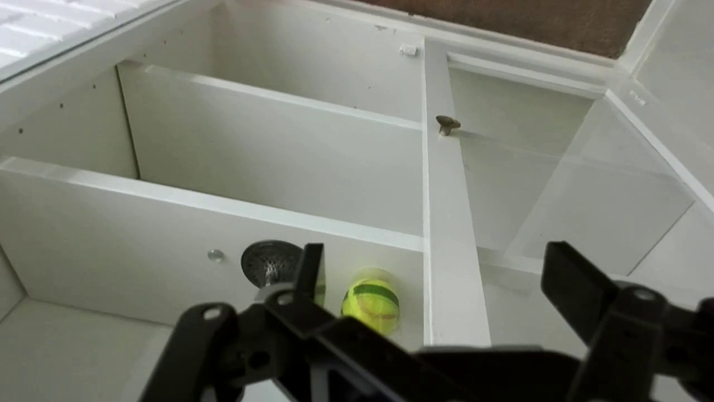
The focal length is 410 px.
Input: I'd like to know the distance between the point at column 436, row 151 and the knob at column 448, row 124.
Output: The distance separating the point at column 436, row 151 and the knob at column 448, row 124 is roughly 6.1 cm.
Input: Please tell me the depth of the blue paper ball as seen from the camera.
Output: I can't spot any blue paper ball.
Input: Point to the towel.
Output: I don't see any towel in this image.
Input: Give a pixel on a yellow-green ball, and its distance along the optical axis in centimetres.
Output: column 371, row 307, 41.9 cm
